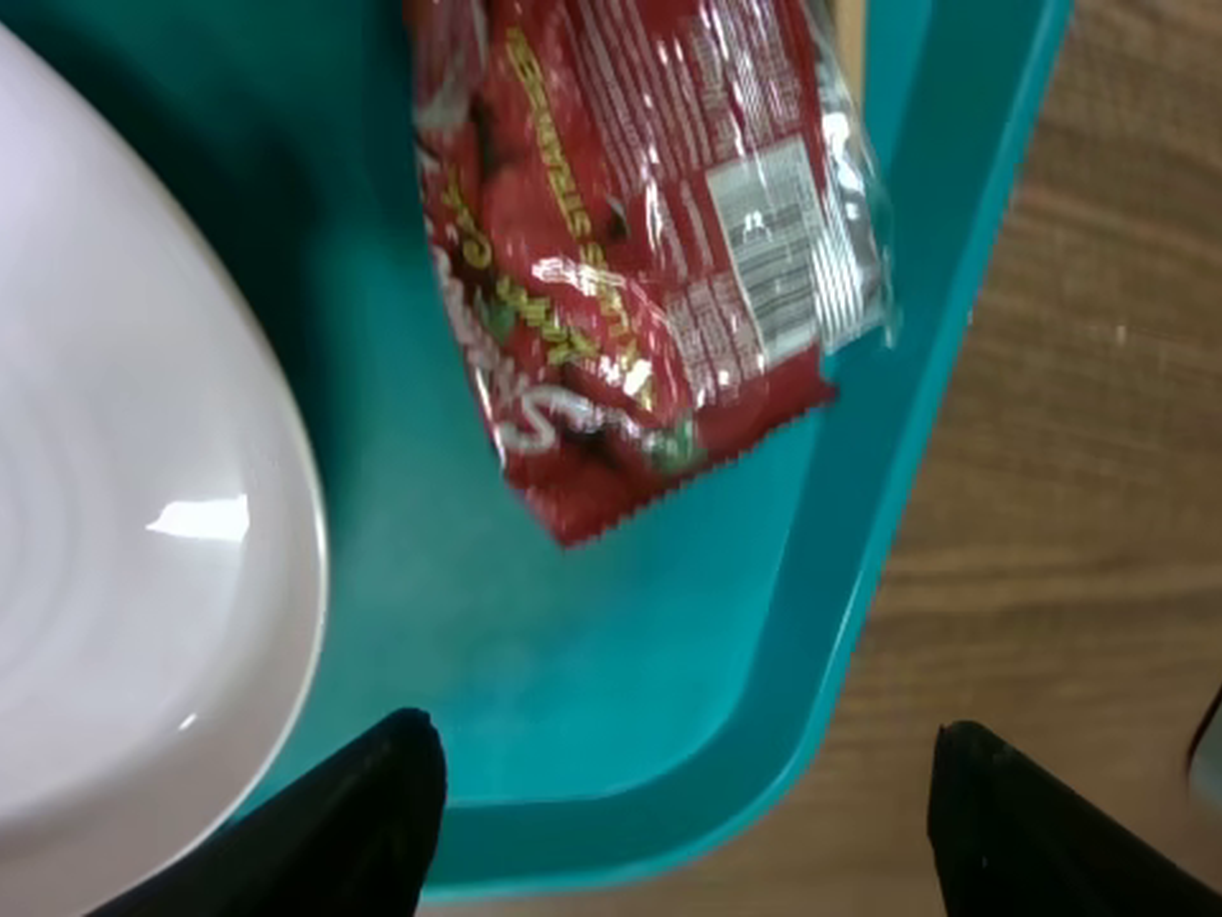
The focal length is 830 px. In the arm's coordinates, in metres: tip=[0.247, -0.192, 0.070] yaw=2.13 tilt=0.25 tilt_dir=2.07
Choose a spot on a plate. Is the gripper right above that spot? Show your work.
Plate: pixel (103, 526)
Where the gripper would land: (587, 454)
Gap right in the image ≈ -0.084 m
Gap up in the image ≈ 0.000 m
Image right, in the arm's axes = (cos(yaw), sin(yaw)) = (cos(2.13), sin(2.13)) = (-0.531, 0.848)
Image up, in the arm's axes = (-sin(yaw), cos(yaw)) = (-0.848, -0.531)
Move = gap right × image right + gap up × image up = -0.084 × (-0.531, 0.848) + 0.000 × (-0.848, -0.531) = (0.045, -0.071) m
New position = tip + move = (0.247, -0.192) + (0.045, -0.071) = (0.292, -0.263) m
Length of the move = √(0.045² + (-0.071)²) = 0.084 m
Lined up (within 0.02 m)? 0.084 ≥ 0.02, so no
